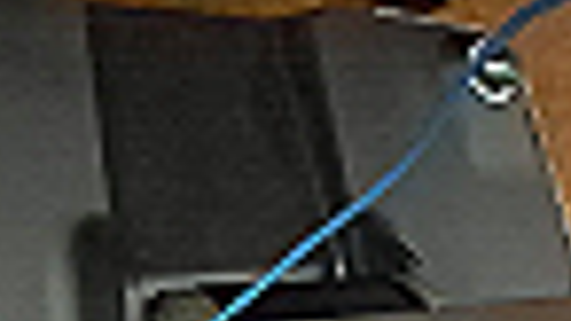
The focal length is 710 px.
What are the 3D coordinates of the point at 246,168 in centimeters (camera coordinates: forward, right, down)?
(55.1, -3.1, 0.6)

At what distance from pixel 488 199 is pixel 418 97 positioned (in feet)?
0.344

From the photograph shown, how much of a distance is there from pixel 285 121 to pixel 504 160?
20.3 centimetres

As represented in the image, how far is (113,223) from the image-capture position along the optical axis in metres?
0.439

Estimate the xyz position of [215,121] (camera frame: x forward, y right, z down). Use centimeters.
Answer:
(55.6, -5.6, -3.0)

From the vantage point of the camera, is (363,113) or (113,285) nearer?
(113,285)

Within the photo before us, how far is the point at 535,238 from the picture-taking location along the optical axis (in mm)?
635

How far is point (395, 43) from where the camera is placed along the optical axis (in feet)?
2.089

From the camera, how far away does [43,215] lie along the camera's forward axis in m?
0.424

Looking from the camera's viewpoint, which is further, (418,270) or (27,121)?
(418,270)

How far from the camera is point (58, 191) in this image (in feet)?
1.422

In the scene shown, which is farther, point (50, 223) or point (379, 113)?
point (379, 113)

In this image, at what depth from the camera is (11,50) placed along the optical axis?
458 millimetres

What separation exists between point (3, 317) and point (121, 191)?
12.8cm

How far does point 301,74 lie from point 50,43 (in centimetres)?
21.4

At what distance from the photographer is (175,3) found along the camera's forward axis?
86.3 cm

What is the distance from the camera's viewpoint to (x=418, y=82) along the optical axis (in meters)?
0.633
